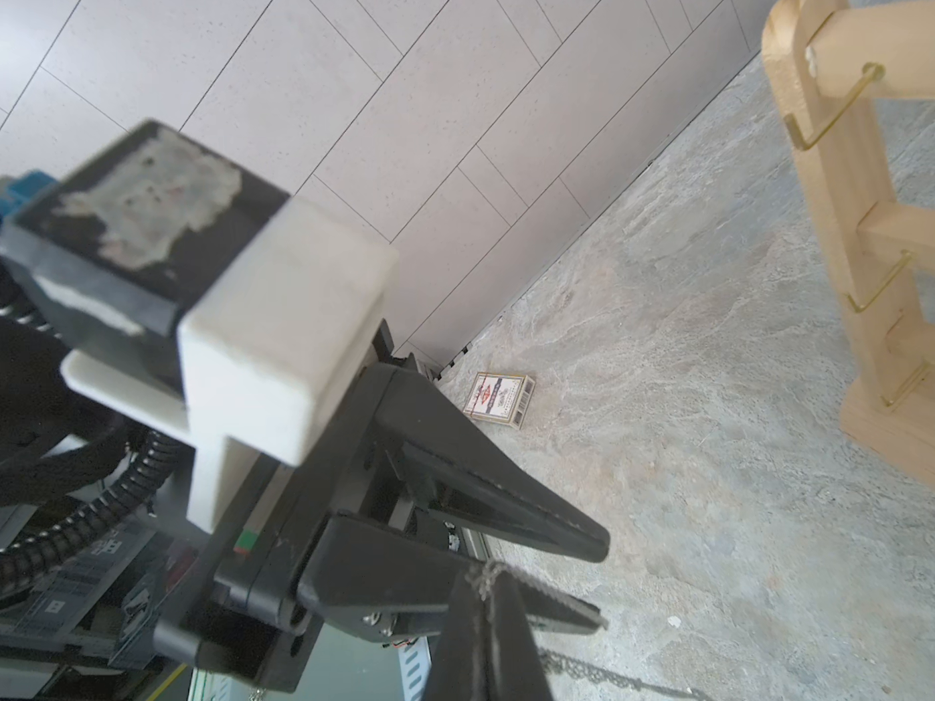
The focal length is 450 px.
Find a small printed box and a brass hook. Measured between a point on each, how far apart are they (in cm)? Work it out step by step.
Small printed box: at (498, 396), depth: about 57.1 cm
Brass hook: at (873, 70), depth: about 14.2 cm
Gap across the image: about 18.9 cm
Depth gap = 57.1 - 14.2 = 42.9 cm
Distance = sqrt(gap across the image^2 + depth gap^2) = sqrt(18.9^2 + 42.9^2) = 46.9 cm
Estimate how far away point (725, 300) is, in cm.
44.2
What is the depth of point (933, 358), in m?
0.241
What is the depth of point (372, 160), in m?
0.599
